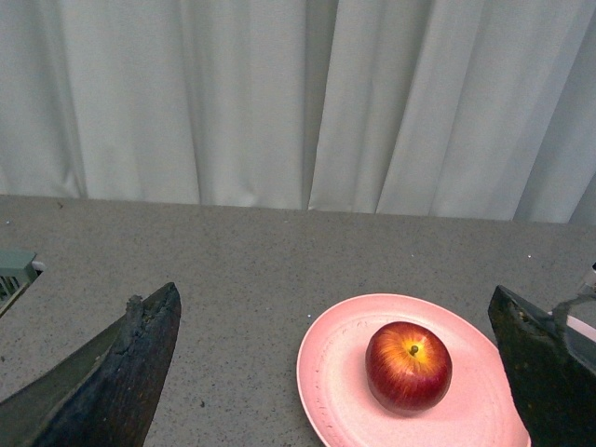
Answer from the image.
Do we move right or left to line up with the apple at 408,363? right
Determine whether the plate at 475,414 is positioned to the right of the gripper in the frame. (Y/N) Y
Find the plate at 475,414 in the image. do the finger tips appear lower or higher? higher
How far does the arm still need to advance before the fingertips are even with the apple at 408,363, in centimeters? roughly 15.0 cm
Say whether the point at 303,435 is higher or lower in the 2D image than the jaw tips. lower
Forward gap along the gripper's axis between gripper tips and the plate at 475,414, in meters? roughly 0.146 m
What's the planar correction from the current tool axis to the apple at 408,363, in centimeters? right 9.0 cm and down 20.5 cm
